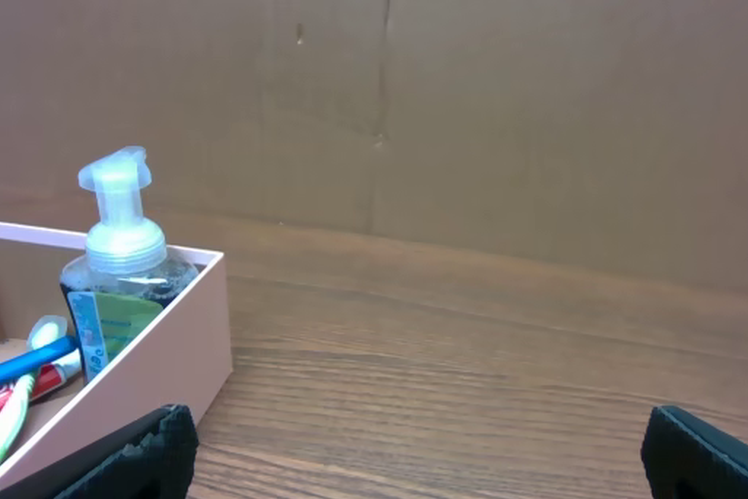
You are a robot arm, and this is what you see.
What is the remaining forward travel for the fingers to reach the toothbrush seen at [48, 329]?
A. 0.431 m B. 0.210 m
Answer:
B
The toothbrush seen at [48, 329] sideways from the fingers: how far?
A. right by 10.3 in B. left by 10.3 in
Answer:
B
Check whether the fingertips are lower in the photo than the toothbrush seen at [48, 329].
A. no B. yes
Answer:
B
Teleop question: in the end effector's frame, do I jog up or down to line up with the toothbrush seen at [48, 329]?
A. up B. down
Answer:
B
